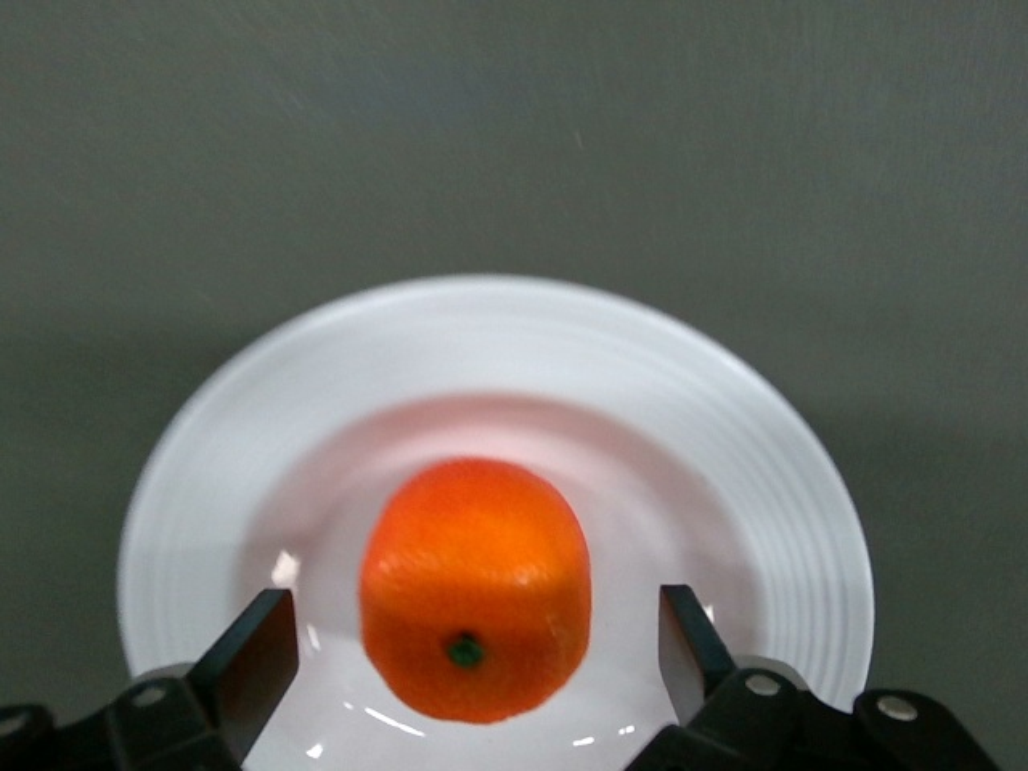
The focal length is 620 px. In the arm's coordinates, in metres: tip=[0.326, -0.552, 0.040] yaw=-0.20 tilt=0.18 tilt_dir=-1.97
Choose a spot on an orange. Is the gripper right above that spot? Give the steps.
Orange: pixel (476, 587)
Spot straight below the gripper: (479, 627)
Gap right in the image ~ 0.002 m
Gap up in the image ~ 0.024 m
Image right, in the arm's axes = (cos(yaw), sin(yaw)) = (cos(-0.20), sin(-0.20)) = (0.980, -0.199)
Image up, in the arm's axes = (-sin(yaw), cos(yaw)) = (0.199, 0.980)
Move = gap right * image right + gap up * image up = 0.002 * (0.980, -0.199) + 0.024 * (0.199, 0.980) = (0.007, 0.023) m
Goal = tip + move = (0.326, -0.552) + (0.007, 0.023) = (0.333, -0.529) m
Length of the move = sqrt(0.007**2 + 0.023**2) = 0.024 m
Lined up (within 0.02 m)? 0.024 >= 0.02, so no
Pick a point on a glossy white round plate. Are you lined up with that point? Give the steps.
Glossy white round plate: pixel (697, 482)
Spot straight below the gripper: (479, 627)
Gap right in the image ~ 0.061 m
Gap up in the image ~ 0.032 m
Image right, in the arm's axes = (cos(yaw), sin(yaw)) = (cos(-0.20), sin(-0.20)) = (0.980, -0.199)
Image up, in the arm's axes = (-sin(yaw), cos(yaw)) = (0.199, 0.980)
Move = gap right * image right + gap up * image up = 0.061 * (0.980, -0.199) + 0.032 * (0.199, 0.980) = (0.066, 0.019) m
Goal = tip + move = (0.326, -0.552) + (0.066, 0.019) = (0.392, -0.533) m
Length of the move = sqrt(0.066**2 + 0.019**2) = 0.069 m
Lined up (within 0.02 m)? 0.069 >= 0.02, so no
